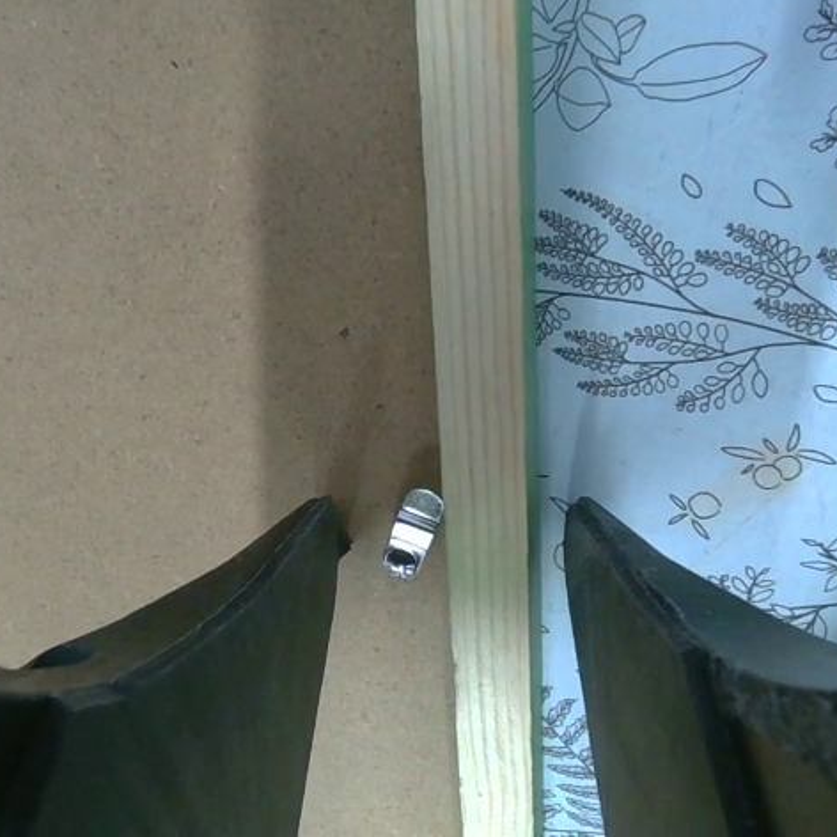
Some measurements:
The Euclidean distance from the gripper fingertips to the small metal clip @ 415,525 is 1.0 cm.
